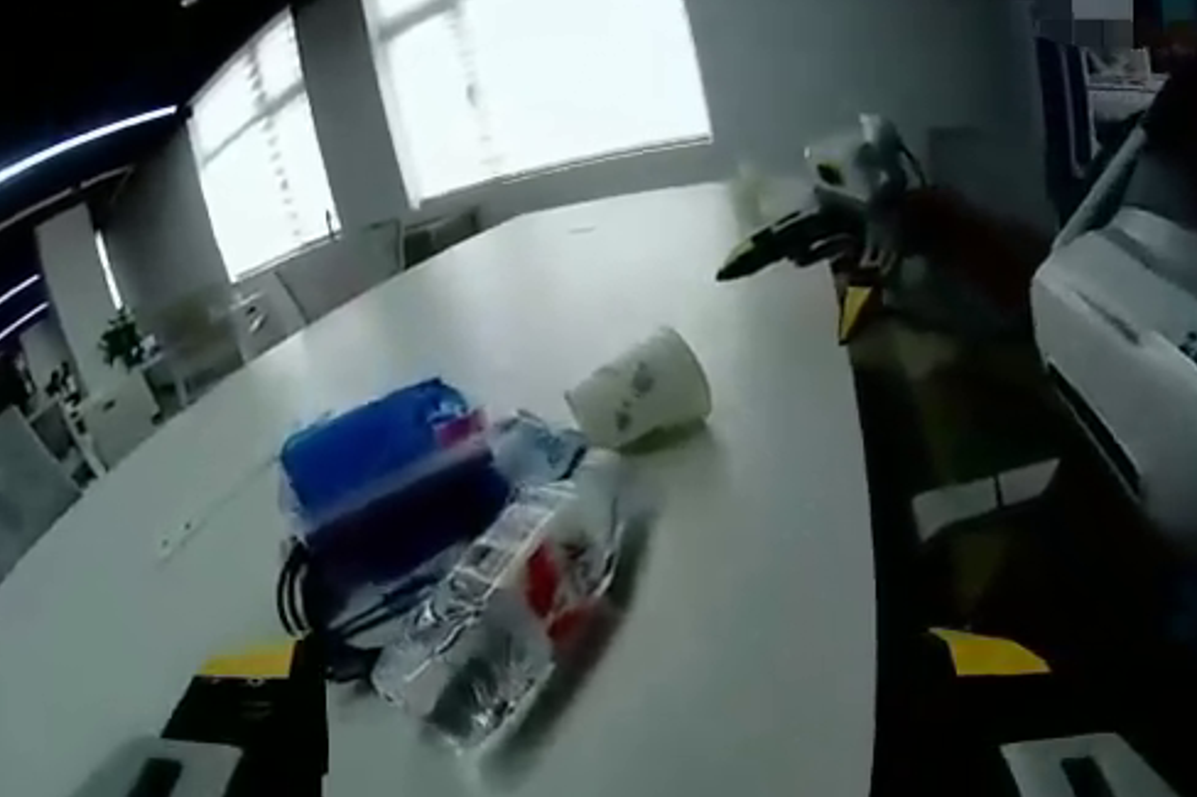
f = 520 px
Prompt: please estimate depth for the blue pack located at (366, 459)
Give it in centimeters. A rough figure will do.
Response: approximately 29 centimeters

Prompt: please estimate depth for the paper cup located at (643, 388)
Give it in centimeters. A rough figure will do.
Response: approximately 34 centimeters

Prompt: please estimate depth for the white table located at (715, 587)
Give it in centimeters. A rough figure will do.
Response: approximately 24 centimeters

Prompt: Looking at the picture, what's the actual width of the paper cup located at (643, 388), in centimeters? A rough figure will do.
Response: approximately 6 centimeters

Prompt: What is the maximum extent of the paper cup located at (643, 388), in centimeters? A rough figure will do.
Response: approximately 9 centimeters

